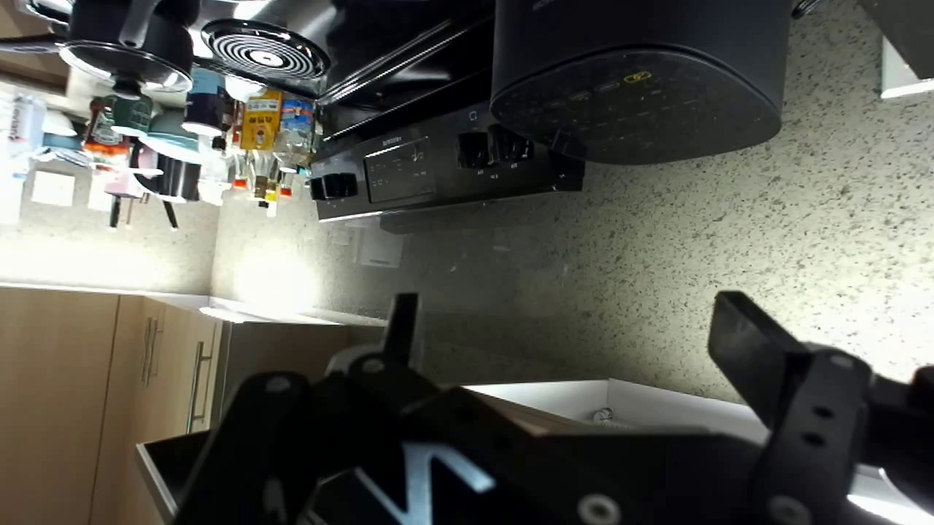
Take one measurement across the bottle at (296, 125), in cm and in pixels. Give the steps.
Actual size ≈ 17.3 cm
Edges: (287, 172), (302, 99)
Size in the image = √((302 - 287)² + (172 - 99)²) = 75 px
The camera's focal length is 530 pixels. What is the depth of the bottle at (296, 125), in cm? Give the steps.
Distance from the camera = focal length × actual size / size in the image = 530 × 17.3 / 75 = 122.3 cm
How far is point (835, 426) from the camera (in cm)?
9.0
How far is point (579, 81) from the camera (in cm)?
48.9
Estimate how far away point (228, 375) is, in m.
1.08
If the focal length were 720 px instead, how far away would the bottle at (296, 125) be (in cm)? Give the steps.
Distance from the camera = focal length × actual size / size in the image = 720 × 17.3 / 75 = 166.1 cm
